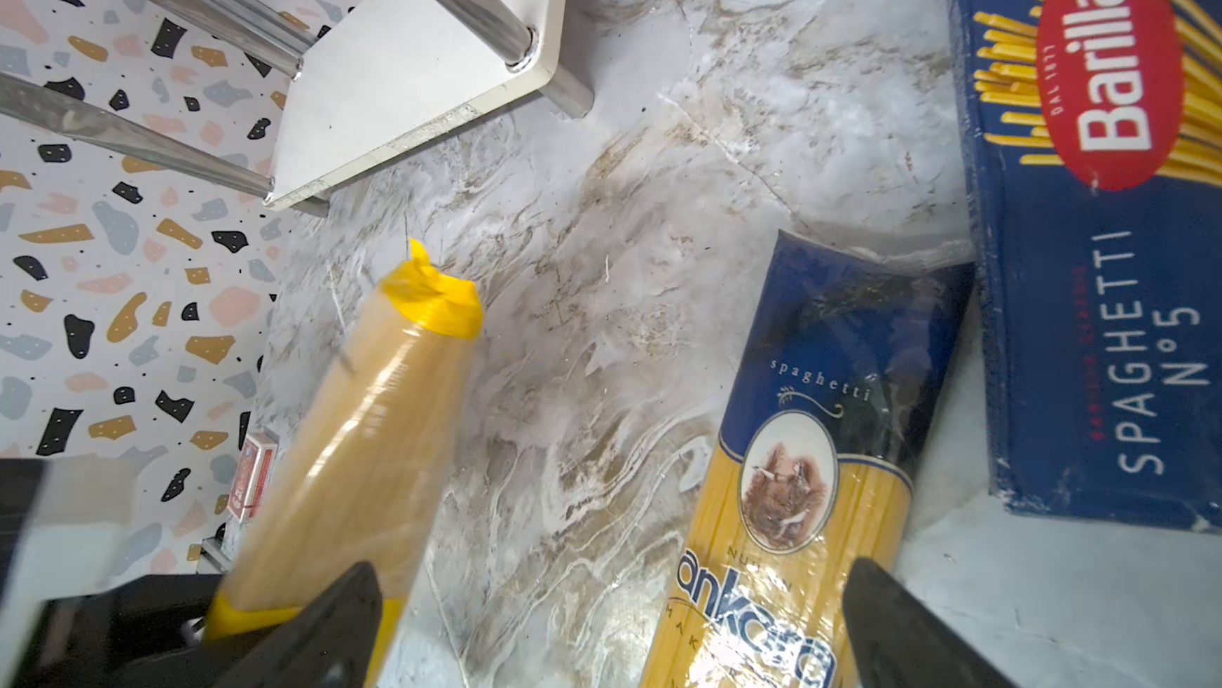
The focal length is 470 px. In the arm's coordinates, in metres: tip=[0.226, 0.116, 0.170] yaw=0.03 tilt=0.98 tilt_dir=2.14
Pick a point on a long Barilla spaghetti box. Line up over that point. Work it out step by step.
Long Barilla spaghetti box: at (1129, 227)
Where the gripper would land: (801, 530)
Gap right in the picture ~ 0.115 m
Gap up in the picture ~ 0.087 m
Picture right, in the arm's axes = (cos(yaw), sin(yaw)) = (cos(0.03), sin(0.03)) = (1.000, 0.030)
Picture up, in the arm's axes = (-sin(yaw), cos(yaw)) = (-0.030, 1.000)
Move = gap right * picture right + gap up * picture up = 0.115 * (1.000, 0.030) + 0.087 * (-0.030, 1.000) = (0.112, 0.090) m
New position = tip + move = (0.226, 0.116) + (0.112, 0.090) = (0.338, 0.206) m
Length of the move = sqrt(0.112**2 + 0.090**2) = 0.144 m
Already lined up (within 0.02 m)? 0.144 >= 0.02, so no
